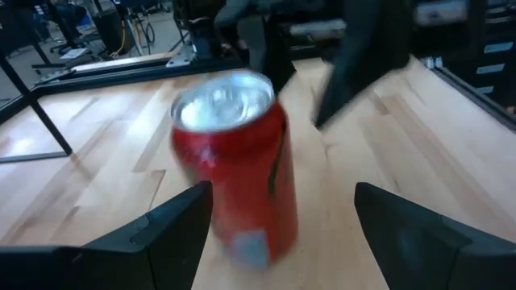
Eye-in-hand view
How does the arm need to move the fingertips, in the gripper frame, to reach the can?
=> Left by 2.2 cm; up by 0.7 cm; forward by 1.4 cm
